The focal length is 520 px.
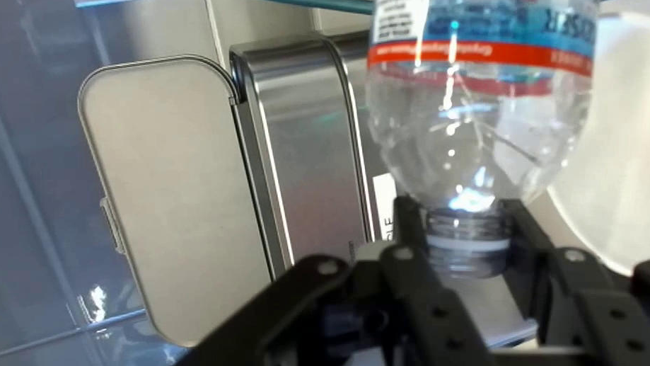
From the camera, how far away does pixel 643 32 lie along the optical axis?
14.6 centimetres

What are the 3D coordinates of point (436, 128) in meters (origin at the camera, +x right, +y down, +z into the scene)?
(0.032, -0.015, 0.145)

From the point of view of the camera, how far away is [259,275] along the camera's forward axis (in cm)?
40.8

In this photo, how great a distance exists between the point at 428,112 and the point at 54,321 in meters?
0.554

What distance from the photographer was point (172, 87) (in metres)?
0.353

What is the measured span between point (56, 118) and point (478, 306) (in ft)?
1.340

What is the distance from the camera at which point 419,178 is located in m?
0.153

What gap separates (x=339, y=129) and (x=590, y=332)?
194 mm

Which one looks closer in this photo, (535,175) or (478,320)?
(535,175)

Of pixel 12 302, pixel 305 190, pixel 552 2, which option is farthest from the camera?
pixel 12 302

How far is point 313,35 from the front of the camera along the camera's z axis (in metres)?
0.306

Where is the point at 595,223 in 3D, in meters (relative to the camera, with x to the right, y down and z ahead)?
(0.102, 0.015, 0.189)

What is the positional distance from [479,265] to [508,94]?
5.0 cm

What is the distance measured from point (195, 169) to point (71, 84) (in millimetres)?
197

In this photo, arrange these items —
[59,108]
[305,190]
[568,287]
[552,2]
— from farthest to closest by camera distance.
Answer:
[59,108] > [305,190] > [552,2] > [568,287]

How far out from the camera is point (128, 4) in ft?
1.564

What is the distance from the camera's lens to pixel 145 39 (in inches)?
19.36

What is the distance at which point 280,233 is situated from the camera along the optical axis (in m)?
0.281

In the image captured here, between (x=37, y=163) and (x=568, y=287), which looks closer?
(x=568, y=287)

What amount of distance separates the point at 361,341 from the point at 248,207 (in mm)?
272

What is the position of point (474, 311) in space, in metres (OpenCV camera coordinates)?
(0.095, 0.082, 0.326)

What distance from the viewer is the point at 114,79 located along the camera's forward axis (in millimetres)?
354
